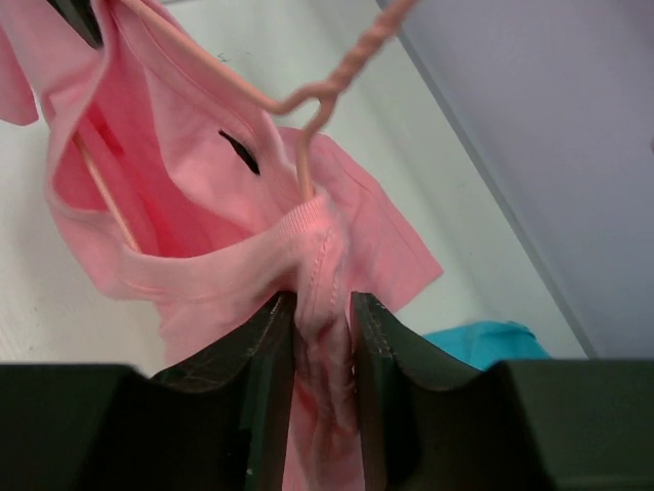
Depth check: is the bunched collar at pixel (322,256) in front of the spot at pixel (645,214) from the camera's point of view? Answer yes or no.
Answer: yes
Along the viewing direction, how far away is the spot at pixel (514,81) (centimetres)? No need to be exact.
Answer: 54cm
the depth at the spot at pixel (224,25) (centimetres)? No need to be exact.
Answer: 54cm
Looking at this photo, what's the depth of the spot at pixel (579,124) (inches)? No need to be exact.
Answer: 19in
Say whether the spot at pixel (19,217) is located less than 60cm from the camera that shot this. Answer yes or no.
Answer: yes
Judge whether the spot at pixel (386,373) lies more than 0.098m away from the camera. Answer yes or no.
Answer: no
